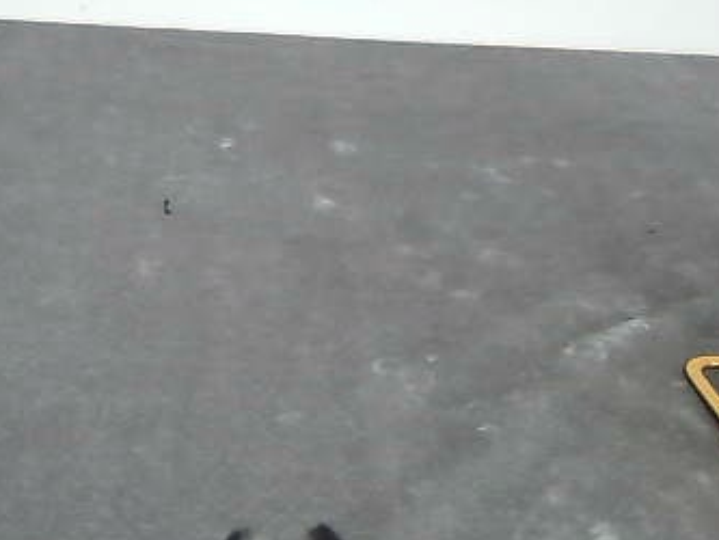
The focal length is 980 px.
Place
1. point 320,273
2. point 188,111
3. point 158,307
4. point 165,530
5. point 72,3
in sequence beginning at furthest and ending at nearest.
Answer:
point 72,3
point 188,111
point 320,273
point 158,307
point 165,530

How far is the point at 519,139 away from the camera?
0.582m

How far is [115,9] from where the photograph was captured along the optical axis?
0.698m

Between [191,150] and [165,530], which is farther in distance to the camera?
[191,150]

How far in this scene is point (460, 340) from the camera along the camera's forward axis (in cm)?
38.9

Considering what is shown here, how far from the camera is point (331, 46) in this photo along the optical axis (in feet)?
2.307

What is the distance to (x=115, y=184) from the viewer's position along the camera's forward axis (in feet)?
1.572

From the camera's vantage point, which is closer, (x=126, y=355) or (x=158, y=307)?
(x=126, y=355)

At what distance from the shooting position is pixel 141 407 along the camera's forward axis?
1.086 feet

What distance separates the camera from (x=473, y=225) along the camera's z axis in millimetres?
479

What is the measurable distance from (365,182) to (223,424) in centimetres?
21.3

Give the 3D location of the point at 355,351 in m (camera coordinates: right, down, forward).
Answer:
(-0.002, 0.031, 0.375)

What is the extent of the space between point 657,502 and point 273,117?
33.8 centimetres

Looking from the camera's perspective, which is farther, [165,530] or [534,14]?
[534,14]

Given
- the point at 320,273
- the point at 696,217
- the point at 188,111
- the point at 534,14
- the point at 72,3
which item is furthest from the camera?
the point at 534,14

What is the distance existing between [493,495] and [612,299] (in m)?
0.149

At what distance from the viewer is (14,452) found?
30.4 centimetres

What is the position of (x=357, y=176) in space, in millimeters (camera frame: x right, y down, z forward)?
(-1, -49, 517)

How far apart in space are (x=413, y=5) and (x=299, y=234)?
0.327m

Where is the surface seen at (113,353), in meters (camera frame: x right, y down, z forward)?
(-0.091, 0.031, 0.356)

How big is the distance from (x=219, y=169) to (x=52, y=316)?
0.157m

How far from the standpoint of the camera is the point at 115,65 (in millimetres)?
627

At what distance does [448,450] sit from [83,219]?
214 mm
